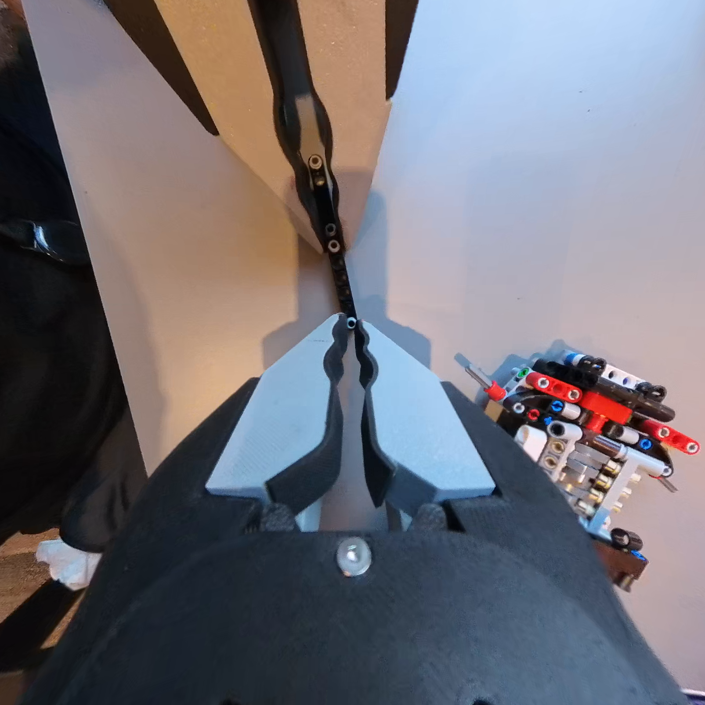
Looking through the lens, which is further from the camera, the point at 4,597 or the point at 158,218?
the point at 4,597

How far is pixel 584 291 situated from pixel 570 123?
8.4cm

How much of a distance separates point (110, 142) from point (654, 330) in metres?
0.304

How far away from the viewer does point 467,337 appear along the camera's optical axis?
0.164m

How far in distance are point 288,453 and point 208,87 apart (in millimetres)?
116

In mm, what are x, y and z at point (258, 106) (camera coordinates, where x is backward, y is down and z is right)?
(-99, -82, -31)

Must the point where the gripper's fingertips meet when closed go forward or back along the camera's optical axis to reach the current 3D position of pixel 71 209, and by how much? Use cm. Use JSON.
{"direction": "forward", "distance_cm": 5.7}

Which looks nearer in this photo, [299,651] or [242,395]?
[299,651]

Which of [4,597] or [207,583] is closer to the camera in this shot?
[207,583]

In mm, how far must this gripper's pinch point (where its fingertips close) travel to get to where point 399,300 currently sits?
31

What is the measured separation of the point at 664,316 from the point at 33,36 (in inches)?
13.85

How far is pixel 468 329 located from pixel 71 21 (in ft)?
0.821

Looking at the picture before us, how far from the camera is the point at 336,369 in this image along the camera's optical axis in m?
0.116

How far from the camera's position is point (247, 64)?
9.1cm

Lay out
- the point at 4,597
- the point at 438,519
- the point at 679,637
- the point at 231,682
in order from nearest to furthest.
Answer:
1. the point at 231,682
2. the point at 438,519
3. the point at 679,637
4. the point at 4,597

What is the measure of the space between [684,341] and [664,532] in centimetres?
11.6

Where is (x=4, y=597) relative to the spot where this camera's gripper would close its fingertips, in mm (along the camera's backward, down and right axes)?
(-814, 814, -1136)

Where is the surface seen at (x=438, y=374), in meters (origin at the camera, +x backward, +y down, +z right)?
(-0.167, 0.013, 0.049)

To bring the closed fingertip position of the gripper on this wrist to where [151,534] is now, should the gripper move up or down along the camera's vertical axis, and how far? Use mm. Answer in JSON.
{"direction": "down", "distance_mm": 49}

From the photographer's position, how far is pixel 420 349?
0.543ft

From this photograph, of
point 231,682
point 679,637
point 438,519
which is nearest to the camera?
point 231,682

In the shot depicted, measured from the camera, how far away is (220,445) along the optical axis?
0.073m

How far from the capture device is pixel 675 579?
182mm

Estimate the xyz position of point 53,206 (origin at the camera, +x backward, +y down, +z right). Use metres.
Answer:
(-0.201, -0.099, -0.203)

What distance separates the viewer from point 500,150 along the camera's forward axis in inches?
5.91

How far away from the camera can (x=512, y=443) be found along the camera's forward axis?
75 mm

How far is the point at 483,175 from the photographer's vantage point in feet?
0.499
